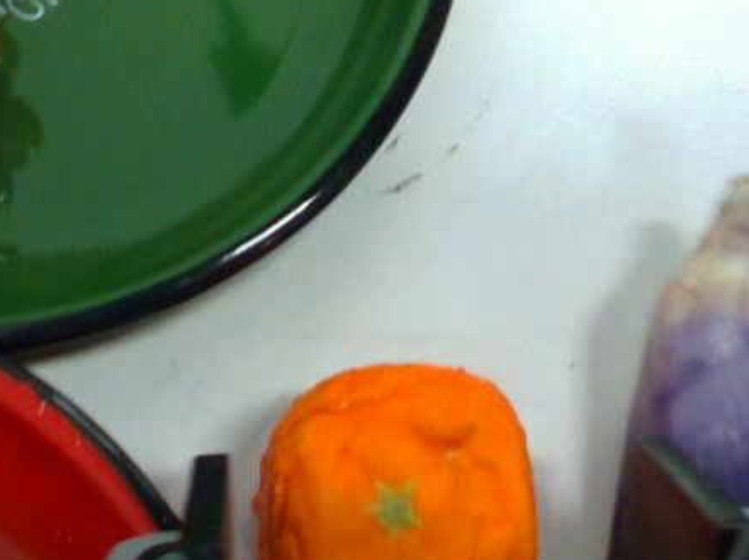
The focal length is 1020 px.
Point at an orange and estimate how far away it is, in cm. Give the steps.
Pixel: (398, 469)
Opposite edges: (256, 517), (536, 501)
Size in pixels = √((536 − 256)² + (517 − 501)²) = 280 px
Actual size ≈ 5.8 cm
Distance = focal length × actual size ÷ size in pixels = 1020 × 5.8 ÷ 280 = 21.1 cm
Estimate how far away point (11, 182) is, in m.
0.264
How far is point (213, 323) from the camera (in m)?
0.265
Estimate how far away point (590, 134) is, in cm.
27.5
